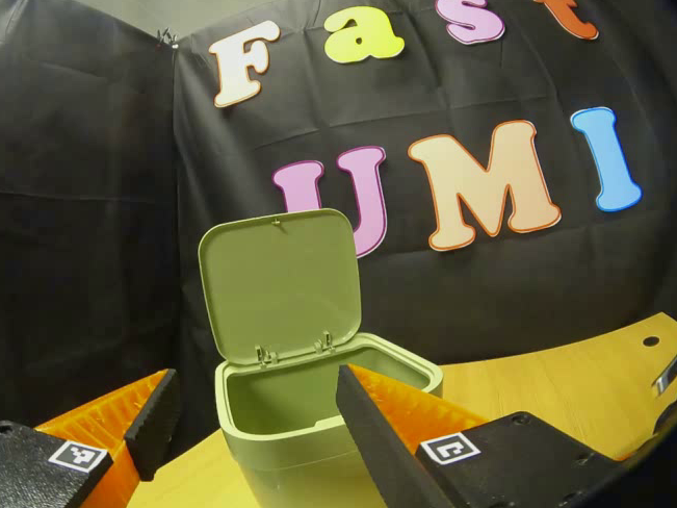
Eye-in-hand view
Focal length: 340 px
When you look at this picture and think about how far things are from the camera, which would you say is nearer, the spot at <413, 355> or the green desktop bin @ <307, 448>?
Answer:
The green desktop bin @ <307, 448>.
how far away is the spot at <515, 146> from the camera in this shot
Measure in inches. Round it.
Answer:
29in.
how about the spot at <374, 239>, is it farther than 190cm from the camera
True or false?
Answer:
False.
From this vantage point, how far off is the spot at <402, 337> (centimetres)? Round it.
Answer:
86cm.
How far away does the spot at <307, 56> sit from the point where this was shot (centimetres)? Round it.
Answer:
86cm.
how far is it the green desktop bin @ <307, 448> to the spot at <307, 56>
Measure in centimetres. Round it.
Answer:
108cm.
